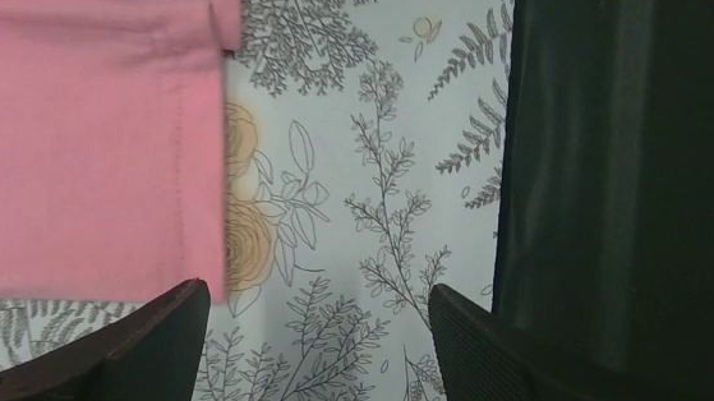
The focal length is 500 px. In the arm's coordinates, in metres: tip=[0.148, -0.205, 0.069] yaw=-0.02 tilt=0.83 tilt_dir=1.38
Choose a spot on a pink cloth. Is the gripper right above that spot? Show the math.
Pink cloth: at (75, 37)
Where the gripper would land: (294, 271)
Error right in the picture ≈ -0.079 m
Error up in the picture ≈ 0.085 m
Picture right, in the arm's axes = (cos(yaw), sin(yaw)) = (cos(-0.02), sin(-0.02)) = (1.000, -0.020)
Picture up, in the arm's axes = (-sin(yaw), cos(yaw)) = (0.020, 1.000)
Move = error right × picture right + error up × picture up = -0.079 × (1.000, -0.020) + 0.085 × (0.020, 1.000) = (-0.077, 0.087) m
New position = tip + move = (0.148, -0.205) + (-0.077, 0.087) = (0.071, -0.118) m
Distance to move = √((-0.077)² + 0.087²) = 0.116 m
Lined up (within 0.02 m)? 0.116 ≥ 0.02, so no
